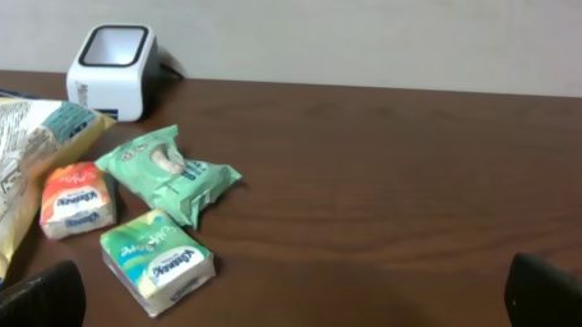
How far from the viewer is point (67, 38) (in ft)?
1.944

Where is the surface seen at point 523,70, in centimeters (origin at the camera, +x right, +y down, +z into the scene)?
(32.7, -13.0, 57.4)

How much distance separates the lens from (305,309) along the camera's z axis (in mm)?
285

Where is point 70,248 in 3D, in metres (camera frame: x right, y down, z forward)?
(-0.172, 0.066, 0.325)

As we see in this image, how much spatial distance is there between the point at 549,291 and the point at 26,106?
0.447 m

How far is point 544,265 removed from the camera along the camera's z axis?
3.36 inches

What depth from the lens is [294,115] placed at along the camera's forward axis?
0.520 metres

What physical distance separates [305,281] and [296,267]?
0.049 ft

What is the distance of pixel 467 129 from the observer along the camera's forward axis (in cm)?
50.3

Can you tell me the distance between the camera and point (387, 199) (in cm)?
38.5

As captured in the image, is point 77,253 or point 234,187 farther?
point 234,187

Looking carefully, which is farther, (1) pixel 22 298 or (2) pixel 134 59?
(2) pixel 134 59

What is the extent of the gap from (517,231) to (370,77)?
0.312 m

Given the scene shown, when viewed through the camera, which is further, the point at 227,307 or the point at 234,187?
the point at 234,187

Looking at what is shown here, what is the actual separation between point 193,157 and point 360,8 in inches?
11.76

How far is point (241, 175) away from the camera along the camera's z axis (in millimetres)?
412

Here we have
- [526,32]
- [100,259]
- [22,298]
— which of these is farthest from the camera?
[526,32]

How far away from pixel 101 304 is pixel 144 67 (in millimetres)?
293

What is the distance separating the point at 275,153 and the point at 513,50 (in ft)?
1.217

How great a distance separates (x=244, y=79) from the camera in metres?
0.611

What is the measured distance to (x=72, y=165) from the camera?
0.361m

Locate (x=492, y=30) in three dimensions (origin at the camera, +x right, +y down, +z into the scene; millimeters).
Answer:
(270, -179, 547)

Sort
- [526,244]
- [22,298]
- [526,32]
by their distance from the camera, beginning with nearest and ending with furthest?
[22,298] → [526,244] → [526,32]
